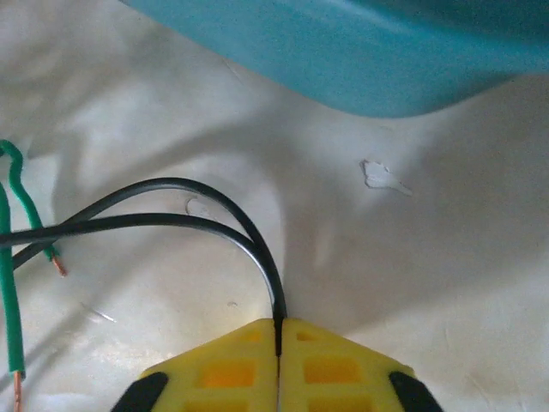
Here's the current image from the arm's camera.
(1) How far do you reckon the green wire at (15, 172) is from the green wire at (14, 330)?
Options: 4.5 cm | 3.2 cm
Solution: 4.5 cm
